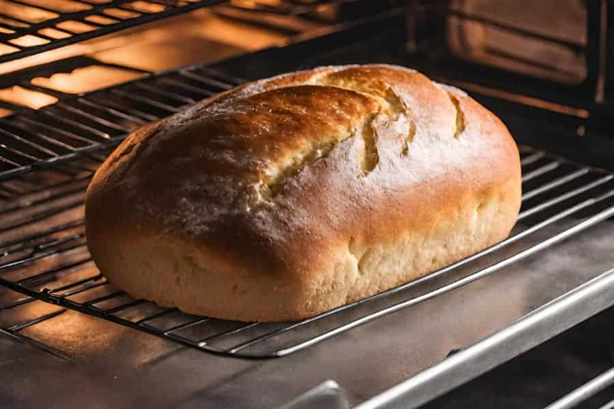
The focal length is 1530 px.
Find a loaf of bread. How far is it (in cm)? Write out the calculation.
Position in the image: (303, 194)
Edges: (89, 232), (515, 157)
Apparent span = sqrt((515 - 89)**2 + (232 - 157)**2) = 433 px
Real span ~ 24.0 cm
Depth = focal length * real span / apparent span = 1530 * 24.0 / 433 = 84.8 cm
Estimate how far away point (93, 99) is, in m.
1.052
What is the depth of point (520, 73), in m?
1.151
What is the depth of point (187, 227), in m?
0.818
